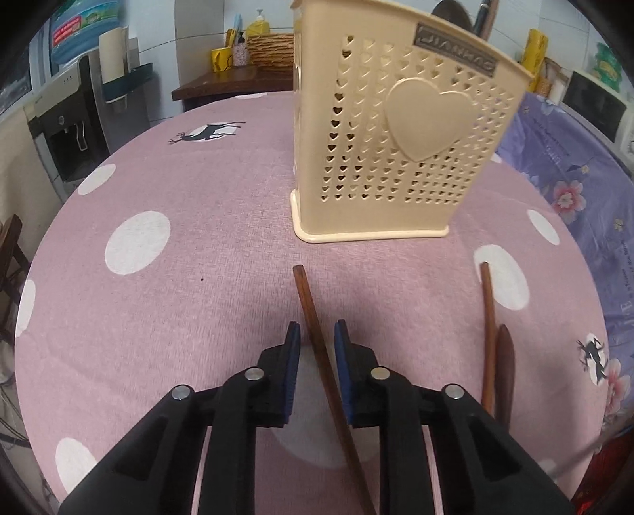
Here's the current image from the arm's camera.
<question>Which object has the greater depth, the table seen at (178, 297) or the beige holder seen at (396, 139)?</question>
<answer>table</answer>
<question>Find the distance between the brown chopstick seen at (317, 341) and the camera. In m, please. Number only.</question>
<answer>0.130</answer>
<question>how far apart the brown chopstick seen at (317, 341) and the table seen at (178, 297)
In m, please. Number only.</question>
<answer>0.093</answer>
<question>What distance separates the spot at pixel (259, 440) from the camera? In m, please. Number only.</question>
<answer>0.097</answer>
